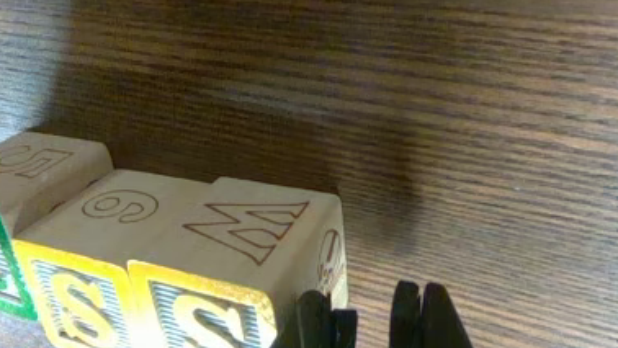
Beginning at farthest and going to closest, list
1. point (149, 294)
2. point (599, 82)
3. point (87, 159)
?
point (87, 159) → point (149, 294) → point (599, 82)

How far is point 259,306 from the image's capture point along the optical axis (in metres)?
0.09

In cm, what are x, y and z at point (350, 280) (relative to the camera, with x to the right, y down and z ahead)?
(1.0, 2.3, 12.1)

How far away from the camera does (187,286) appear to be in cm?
9.5

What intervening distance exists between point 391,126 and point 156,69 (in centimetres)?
5.3

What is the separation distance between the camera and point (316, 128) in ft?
0.34

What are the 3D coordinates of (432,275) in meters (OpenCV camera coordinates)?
(0.026, 0.021, 0.110)

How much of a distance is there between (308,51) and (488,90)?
33mm

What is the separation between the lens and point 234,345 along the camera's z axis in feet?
0.32

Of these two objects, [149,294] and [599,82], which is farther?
[149,294]

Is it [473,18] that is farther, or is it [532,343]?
[532,343]

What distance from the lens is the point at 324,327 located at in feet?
0.27

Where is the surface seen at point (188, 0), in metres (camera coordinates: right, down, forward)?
(-0.024, -0.034, 0.103)

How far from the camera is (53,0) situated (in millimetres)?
118

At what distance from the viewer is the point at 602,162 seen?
0.09 metres

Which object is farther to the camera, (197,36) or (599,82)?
(197,36)

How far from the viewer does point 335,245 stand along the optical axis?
0.11 metres

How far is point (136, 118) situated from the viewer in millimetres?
124

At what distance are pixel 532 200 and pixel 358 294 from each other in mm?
46

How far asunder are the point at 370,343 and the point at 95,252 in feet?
0.21

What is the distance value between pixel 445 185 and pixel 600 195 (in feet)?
0.09

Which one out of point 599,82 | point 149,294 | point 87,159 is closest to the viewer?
point 599,82

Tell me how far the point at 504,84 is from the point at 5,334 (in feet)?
0.66
